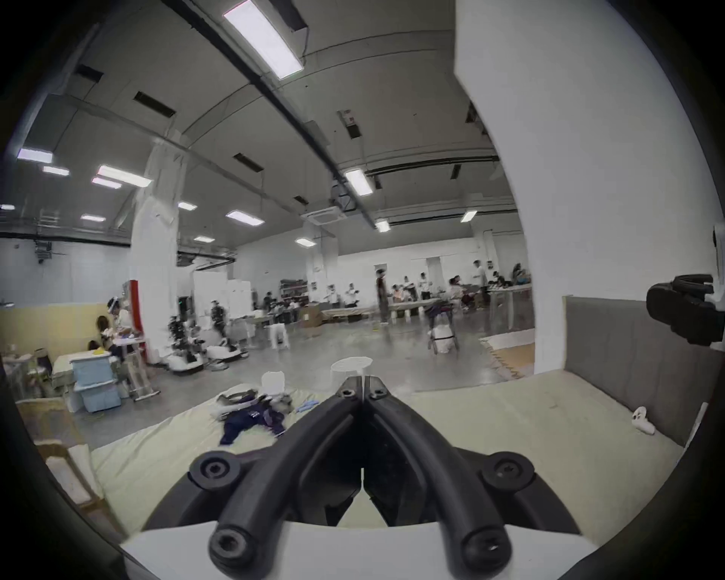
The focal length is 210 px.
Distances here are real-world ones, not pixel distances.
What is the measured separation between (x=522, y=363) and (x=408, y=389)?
1.358 metres

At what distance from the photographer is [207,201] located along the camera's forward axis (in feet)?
20.820

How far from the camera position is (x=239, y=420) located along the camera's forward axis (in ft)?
2.326

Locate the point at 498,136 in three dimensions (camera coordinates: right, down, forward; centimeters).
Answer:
(104.2, -118.7, 114.9)

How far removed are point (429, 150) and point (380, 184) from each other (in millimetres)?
2763

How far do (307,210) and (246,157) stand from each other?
2.625 meters

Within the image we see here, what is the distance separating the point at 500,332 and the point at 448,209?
6691 mm

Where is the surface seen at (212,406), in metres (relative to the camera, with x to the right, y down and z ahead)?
(-0.722, 0.557, 0.769)

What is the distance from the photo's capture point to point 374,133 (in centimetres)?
496.4

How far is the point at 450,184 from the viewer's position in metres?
7.926

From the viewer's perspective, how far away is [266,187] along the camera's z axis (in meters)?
6.800

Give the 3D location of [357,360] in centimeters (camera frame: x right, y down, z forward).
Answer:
(-4.9, 57.4, 170.2)

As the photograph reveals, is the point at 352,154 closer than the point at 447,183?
Yes

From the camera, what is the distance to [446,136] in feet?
16.507

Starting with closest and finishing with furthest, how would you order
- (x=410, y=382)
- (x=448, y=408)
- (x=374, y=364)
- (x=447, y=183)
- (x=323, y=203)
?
(x=448, y=408)
(x=410, y=382)
(x=374, y=364)
(x=323, y=203)
(x=447, y=183)

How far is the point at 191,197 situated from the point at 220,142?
3127 mm

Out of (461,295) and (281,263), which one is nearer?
(461,295)

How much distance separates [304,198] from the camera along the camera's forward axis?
8085 millimetres

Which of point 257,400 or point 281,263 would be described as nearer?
point 257,400

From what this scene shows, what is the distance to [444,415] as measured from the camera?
0.718 metres

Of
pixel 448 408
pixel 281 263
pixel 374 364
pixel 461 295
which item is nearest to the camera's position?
pixel 448 408

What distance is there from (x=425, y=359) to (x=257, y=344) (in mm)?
4157

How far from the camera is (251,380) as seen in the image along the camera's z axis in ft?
8.380
